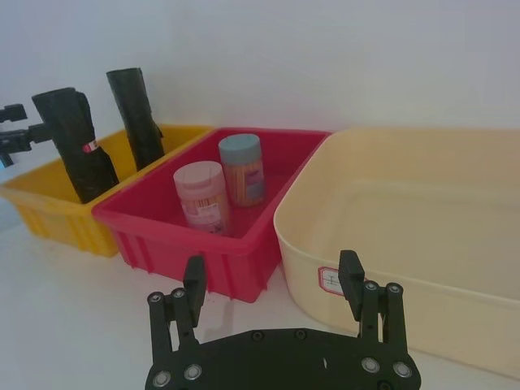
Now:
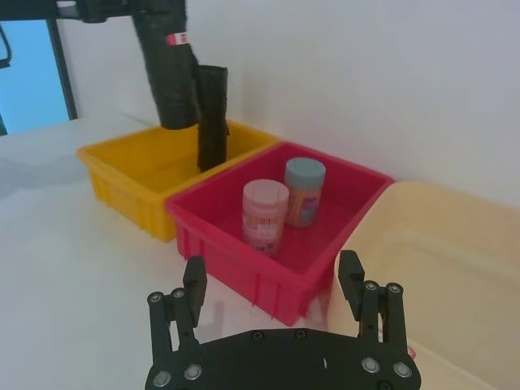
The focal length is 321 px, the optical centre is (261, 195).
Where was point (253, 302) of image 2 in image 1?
[209, 288]
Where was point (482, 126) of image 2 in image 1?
[395, 55]
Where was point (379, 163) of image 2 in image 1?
[314, 122]
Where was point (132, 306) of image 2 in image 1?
[80, 329]
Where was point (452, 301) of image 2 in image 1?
[414, 232]
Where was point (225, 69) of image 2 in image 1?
[137, 69]
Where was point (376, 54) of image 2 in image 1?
[278, 13]
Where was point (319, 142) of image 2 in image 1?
[252, 119]
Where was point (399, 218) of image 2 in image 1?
[347, 169]
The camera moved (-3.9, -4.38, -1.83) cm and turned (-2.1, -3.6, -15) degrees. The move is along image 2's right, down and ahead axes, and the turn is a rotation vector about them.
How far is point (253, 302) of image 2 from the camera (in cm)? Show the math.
Same point in image 1: (209, 288)
Lens distortion: small
With the camera's turn undone = (209, 288) rotated by (2.1, 3.6, 15) degrees = (209, 261)
Disparity in x = 209 - 253 = -44 px
Pixels from centre = 209 - 261 = -52 px
Depth = (focal length · move right - pixels from centre · move ahead) / disparity = (321 · (-3.9) - (-52) · (-1.83)) / (-44) = (-1251.9 - 95.16) / (-44) = -1347.06 / (-44) = 30.6 cm
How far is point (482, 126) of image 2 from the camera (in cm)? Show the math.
Same point in image 1: (395, 55)
Lens distortion: small
With the camera's turn undone = (395, 55) rotated by (2.1, 3.6, 15) degrees = (457, 80)
Disparity in y = 80 - 126 = -46 px
Pixels from centre = 80 - 195 = -115 px
Depth = (focal length · move down - pixels from centre · move ahead) / disparity = (321 · (-4.38) - (-115) · (-1.83)) / (-46) = (-1405.98 - 210.45) / (-46) = -1616.43 / (-46) = 35.1 cm
